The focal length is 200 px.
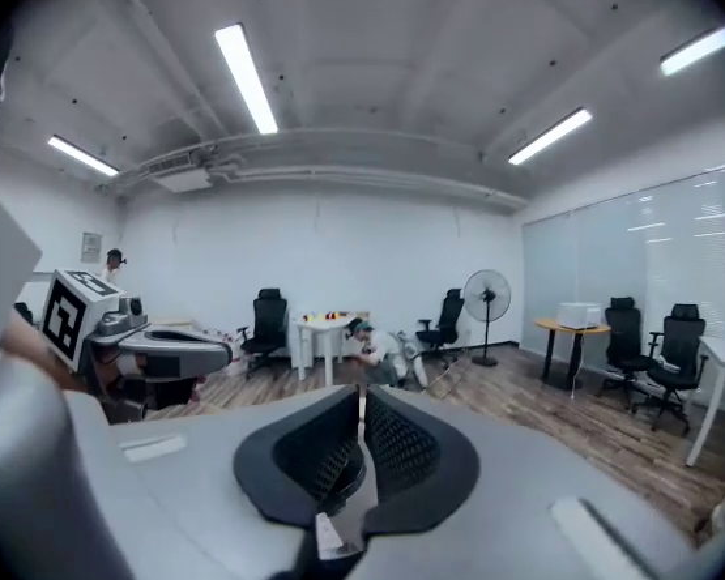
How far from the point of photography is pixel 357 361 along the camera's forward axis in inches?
124.70

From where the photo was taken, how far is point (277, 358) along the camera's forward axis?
3074 mm

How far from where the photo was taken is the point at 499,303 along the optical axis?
9.135 ft

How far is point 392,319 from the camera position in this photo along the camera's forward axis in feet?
10.725

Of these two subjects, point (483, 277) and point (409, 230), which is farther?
point (409, 230)

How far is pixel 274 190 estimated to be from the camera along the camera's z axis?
309.2 centimetres

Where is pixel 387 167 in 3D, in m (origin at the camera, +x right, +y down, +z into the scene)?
(0.443, -2.220, 3.249)

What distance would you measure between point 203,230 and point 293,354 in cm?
275.7

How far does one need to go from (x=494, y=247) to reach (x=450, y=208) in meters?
1.211

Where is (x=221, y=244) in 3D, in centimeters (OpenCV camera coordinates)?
(-244.7, -79.0, 298.1)

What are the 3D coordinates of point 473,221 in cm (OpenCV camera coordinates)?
(217.0, -135.5, 346.0)

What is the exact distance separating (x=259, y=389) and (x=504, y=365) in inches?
140.29

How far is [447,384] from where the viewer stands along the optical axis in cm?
220.9

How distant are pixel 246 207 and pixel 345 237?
6.064ft

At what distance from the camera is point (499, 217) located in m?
3.523

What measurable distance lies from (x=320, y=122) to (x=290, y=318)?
127.99 inches

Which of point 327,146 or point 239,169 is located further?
point 327,146

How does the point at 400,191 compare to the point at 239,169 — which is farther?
the point at 400,191

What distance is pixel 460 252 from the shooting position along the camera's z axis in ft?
11.203

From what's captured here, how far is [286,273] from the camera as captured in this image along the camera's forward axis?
3094 mm

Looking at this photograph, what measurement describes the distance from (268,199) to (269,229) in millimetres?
559
